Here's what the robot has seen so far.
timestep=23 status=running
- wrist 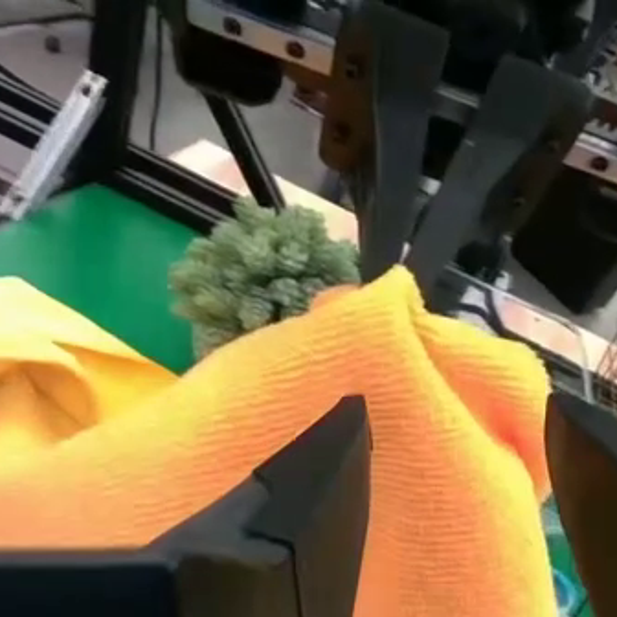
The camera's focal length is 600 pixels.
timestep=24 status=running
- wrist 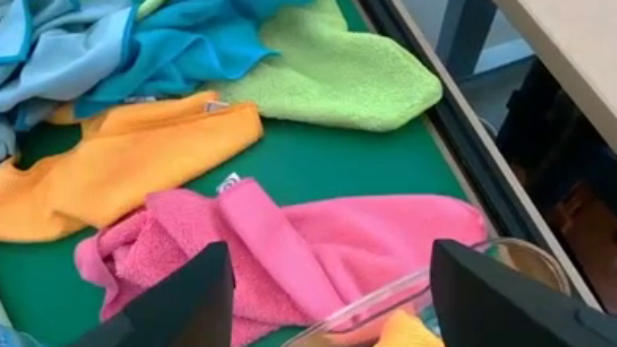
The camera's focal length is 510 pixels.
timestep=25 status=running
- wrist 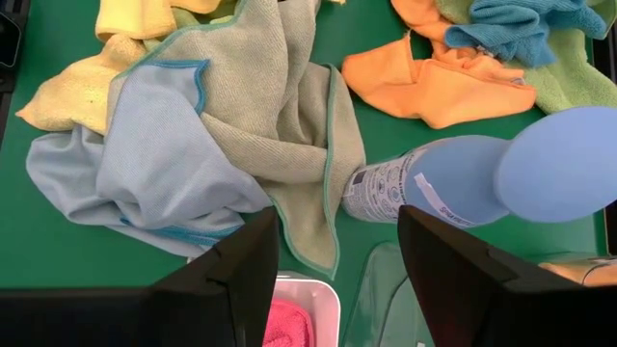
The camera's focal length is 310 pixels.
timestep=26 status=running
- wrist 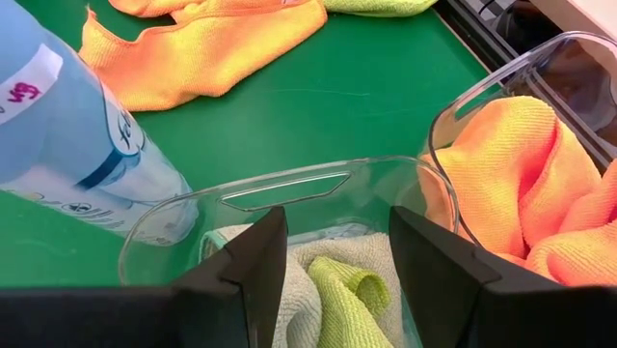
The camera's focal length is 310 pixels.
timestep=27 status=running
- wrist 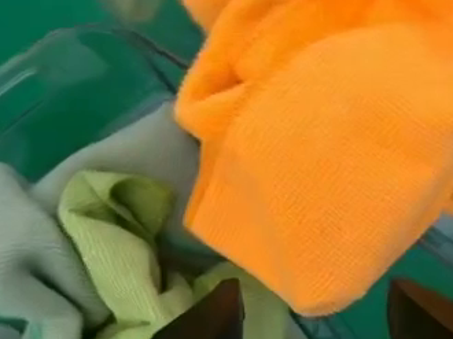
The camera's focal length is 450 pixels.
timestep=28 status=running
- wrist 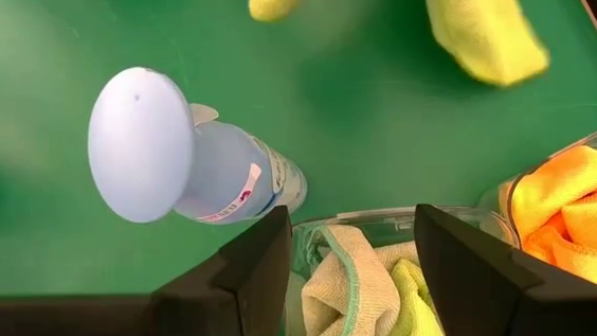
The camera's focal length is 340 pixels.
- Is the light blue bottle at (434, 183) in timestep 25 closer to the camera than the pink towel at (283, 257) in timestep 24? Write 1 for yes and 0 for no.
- 1
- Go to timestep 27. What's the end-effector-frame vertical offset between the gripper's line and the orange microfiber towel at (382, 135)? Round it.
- up: 3cm
